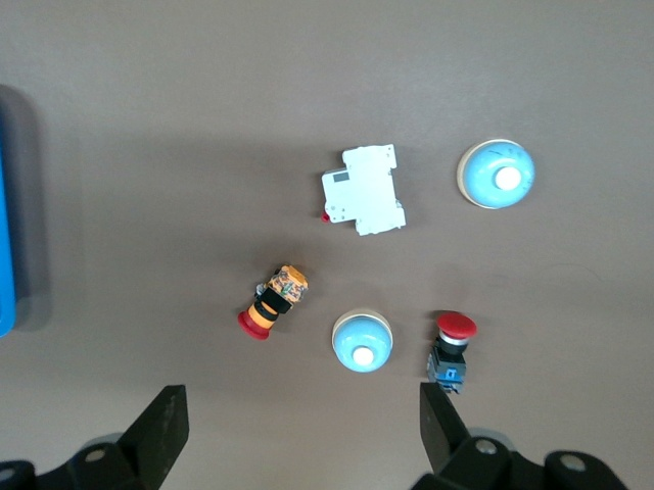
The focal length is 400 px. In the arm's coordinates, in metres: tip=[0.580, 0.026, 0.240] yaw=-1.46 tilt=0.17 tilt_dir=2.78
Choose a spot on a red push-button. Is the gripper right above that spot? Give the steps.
Red push-button: pixel (452, 351)
Going straight down, the gripper lands at: (334, 241)
Gap right in the image ≈ 0.116 m
Gap up in the image ≈ -0.102 m
Image right, in the arm's axes = (cos(yaw), sin(yaw)) = (cos(-1.46), sin(-1.46)) = (0.111, -0.994)
Image up, in the arm's axes = (-sin(yaw), cos(yaw)) = (0.994, 0.111)
Move = gap right × image right + gap up × image up = 0.116 × (0.111, -0.994) + (-0.102) × (0.994, 0.111) = (-0.089, -0.127) m
Goal = tip + move = (0.580, 0.026) + (-0.089, -0.127) = (0.491, -0.101) m
Distance to move = √((-0.089)² + (-0.127)²) = 0.155 m
Lined up (within 0.02 m)? 0.155 ≥ 0.02, so no
